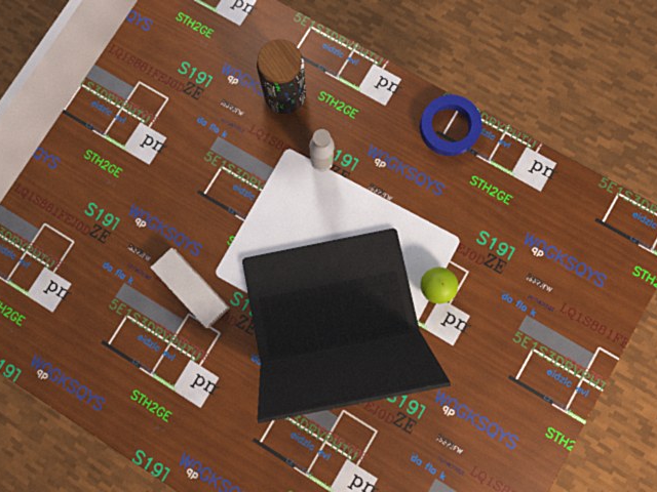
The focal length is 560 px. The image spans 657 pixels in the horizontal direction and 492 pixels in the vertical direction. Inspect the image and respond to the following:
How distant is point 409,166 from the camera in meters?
1.09

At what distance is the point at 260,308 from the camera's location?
1037mm

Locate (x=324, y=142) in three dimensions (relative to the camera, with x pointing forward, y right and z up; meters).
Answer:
(0.953, -0.006, 0.177)

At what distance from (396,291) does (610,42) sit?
4.793ft

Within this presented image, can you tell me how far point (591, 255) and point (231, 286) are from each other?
2.237 feet

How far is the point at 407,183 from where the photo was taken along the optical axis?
1.09m

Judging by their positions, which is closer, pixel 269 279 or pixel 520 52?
pixel 269 279

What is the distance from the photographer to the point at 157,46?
1122mm

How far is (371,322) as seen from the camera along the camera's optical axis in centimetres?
103.5

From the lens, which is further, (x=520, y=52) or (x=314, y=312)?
(x=520, y=52)

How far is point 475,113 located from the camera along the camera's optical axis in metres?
1.08

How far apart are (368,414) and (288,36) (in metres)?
0.76

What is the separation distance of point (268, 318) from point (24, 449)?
48.62 inches

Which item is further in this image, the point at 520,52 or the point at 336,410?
the point at 520,52

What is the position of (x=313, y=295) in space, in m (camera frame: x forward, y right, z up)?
(1.040, -0.028, -0.093)

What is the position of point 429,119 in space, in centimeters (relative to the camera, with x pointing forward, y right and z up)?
(108.1, 19.4, 24.4)

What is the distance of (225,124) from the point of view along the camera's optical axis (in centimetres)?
110.0

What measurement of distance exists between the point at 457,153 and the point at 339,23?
1.08 metres

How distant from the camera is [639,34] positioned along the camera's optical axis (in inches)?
77.12

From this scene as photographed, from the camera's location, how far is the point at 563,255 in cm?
107.0

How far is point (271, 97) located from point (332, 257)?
320 millimetres
